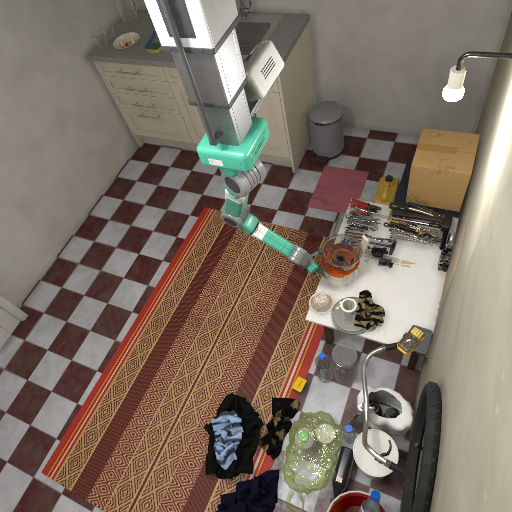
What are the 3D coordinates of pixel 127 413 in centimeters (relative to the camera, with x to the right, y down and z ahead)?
(-75.3, 92.3, 249.1)

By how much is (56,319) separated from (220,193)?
1497 millimetres

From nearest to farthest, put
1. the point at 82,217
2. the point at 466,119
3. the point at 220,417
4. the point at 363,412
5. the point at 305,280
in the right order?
1. the point at 363,412
2. the point at 220,417
3. the point at 305,280
4. the point at 466,119
5. the point at 82,217

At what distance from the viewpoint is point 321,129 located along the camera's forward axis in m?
3.077

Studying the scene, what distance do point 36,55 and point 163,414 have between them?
94.86 inches

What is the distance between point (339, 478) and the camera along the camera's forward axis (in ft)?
6.534

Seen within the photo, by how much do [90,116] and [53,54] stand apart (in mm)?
506

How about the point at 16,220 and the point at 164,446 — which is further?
the point at 16,220

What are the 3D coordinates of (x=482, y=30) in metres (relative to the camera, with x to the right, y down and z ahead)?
(1.330, -1.324, 2.498)

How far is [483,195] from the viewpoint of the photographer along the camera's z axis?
52.21 inches

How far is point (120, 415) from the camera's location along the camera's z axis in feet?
8.178

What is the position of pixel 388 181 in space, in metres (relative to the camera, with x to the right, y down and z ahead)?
(0.866, -0.487, 2.780)

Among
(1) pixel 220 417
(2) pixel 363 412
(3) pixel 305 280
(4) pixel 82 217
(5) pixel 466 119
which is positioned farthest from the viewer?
(4) pixel 82 217

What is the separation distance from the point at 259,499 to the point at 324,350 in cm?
84.5

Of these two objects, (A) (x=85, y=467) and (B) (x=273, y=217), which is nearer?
(A) (x=85, y=467)

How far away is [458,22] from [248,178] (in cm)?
198.5

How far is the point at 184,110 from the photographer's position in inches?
126.24

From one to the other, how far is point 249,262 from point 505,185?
208.3 centimetres

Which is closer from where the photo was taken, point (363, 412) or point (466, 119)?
point (363, 412)

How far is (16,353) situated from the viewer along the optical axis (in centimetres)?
287.1

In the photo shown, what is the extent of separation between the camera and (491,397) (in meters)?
0.717

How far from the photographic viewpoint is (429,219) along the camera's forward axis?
2330mm

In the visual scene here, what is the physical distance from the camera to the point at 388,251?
2302 millimetres
